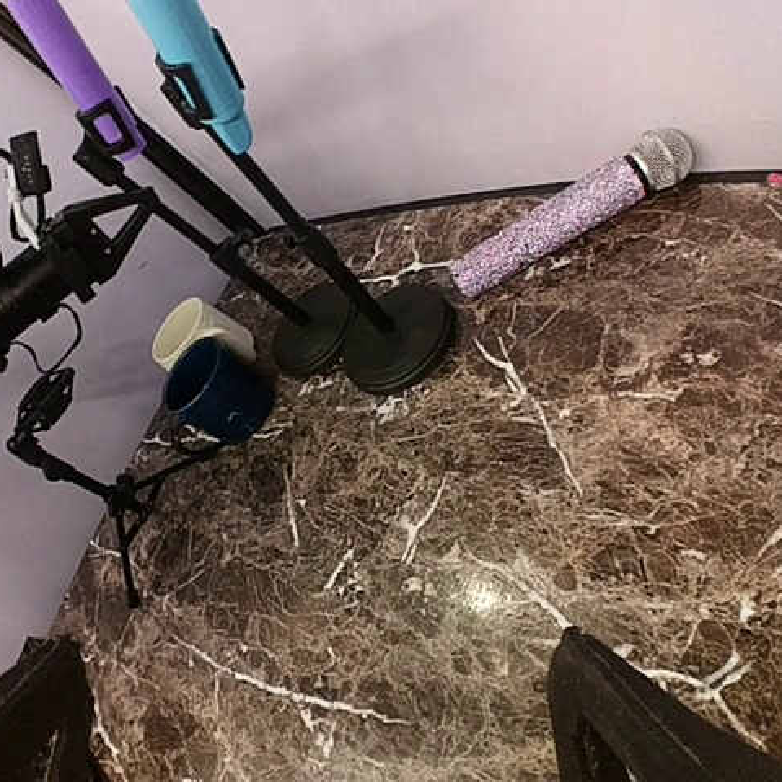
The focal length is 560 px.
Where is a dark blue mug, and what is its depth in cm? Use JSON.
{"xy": [215, 395], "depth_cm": 53.7}
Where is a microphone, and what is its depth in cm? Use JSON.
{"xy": [657, 162], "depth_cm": 36.4}
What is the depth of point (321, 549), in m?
0.45
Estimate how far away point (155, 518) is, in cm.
62.6
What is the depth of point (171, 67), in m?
0.27
